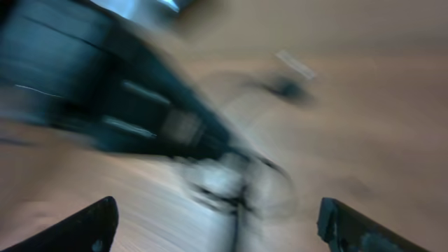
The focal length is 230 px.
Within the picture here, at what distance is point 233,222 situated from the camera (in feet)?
1.240

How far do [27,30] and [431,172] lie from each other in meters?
0.428

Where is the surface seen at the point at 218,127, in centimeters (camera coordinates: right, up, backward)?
(-0.2, -0.1, -13.1)

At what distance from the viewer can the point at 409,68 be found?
383mm

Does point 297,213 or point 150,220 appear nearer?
point 297,213

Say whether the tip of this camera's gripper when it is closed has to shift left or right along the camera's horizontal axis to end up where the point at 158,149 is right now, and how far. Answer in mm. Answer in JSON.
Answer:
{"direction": "left", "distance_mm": 34}

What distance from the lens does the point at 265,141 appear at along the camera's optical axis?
1.416ft

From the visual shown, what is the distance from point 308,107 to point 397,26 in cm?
20.9

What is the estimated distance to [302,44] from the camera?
51.5cm

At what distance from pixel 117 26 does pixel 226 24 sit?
485 millimetres

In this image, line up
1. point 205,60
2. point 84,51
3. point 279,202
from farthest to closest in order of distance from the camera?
point 205,60, point 279,202, point 84,51

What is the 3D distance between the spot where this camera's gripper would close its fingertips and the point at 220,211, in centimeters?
32.5

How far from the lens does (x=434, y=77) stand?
358 millimetres

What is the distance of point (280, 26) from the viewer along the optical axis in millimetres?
498

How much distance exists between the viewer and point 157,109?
0.122 meters

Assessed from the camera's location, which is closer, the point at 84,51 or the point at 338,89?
the point at 84,51

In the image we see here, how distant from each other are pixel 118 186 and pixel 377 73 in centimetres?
59.3

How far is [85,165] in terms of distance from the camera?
2.094 feet

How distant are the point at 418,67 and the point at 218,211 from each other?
41.8 centimetres

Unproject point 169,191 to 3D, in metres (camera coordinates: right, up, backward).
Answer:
(-0.107, -0.136, -0.467)

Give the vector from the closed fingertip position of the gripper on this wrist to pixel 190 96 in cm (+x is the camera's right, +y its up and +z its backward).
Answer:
(-1.7, 5.1, -3.2)

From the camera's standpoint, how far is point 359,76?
416 millimetres

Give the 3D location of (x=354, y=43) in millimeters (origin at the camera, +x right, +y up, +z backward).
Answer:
(270, 166, -458)

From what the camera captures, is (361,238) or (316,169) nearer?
(361,238)

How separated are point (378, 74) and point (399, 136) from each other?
12.7cm

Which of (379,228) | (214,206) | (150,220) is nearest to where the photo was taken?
(379,228)

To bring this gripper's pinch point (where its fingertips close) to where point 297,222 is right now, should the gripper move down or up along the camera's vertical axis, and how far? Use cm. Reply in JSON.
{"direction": "down", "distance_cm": 11.0}
